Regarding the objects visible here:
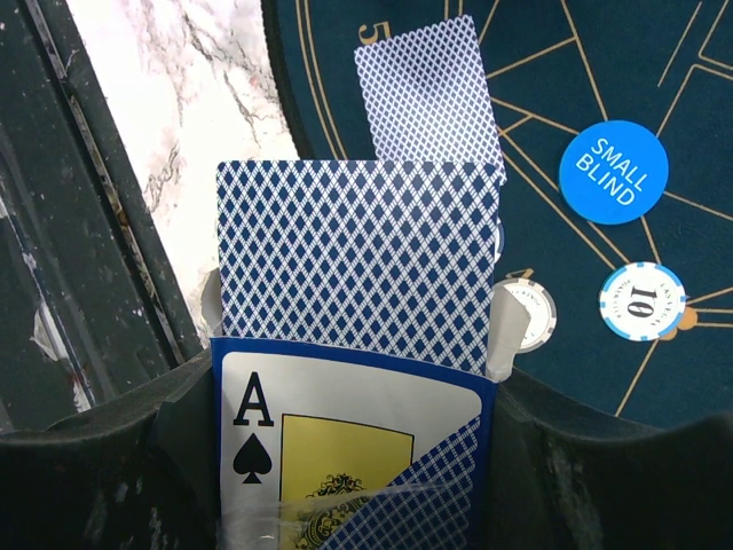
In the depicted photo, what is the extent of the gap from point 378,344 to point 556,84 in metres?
0.191

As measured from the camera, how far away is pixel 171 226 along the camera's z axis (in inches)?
10.58

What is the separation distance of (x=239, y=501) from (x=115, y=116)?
0.252 m

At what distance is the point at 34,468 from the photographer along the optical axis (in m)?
0.050

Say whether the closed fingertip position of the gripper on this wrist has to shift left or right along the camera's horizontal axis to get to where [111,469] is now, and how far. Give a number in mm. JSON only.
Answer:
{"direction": "left", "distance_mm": 31}

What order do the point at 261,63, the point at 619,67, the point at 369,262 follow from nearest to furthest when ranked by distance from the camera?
the point at 369,262 → the point at 619,67 → the point at 261,63

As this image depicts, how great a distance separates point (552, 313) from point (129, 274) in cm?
25.0

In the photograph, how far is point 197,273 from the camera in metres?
0.269

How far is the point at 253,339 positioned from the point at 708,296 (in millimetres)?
228

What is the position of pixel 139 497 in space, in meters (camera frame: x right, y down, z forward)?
(-0.037, 0.035, 0.071)

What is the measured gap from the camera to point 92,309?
0.284 meters

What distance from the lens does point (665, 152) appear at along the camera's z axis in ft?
0.705

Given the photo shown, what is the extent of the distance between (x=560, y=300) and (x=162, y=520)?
0.207 m

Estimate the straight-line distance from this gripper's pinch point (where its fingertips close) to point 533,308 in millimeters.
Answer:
123

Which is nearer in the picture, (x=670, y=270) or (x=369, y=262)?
(x=369, y=262)

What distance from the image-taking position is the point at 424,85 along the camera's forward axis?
23.2 cm

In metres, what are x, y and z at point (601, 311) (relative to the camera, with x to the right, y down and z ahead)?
(0.118, 0.017, 0.227)

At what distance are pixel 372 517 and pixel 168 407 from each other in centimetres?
5.3

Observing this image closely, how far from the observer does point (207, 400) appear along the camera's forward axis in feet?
0.333

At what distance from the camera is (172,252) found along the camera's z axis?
0.270 m

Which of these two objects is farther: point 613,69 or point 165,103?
point 165,103

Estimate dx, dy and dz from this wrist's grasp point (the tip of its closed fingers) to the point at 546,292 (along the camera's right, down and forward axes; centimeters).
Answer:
(9.7, -1.2, 8.3)

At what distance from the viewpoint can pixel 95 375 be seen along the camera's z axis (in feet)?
0.943

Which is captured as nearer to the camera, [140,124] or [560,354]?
[560,354]

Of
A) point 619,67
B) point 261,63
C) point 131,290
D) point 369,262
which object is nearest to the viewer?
point 369,262

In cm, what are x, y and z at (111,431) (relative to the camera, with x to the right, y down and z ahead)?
(-3.9, 2.3, 6.8)

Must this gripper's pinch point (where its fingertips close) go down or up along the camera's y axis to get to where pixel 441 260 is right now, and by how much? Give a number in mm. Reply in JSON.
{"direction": "up", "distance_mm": 23}
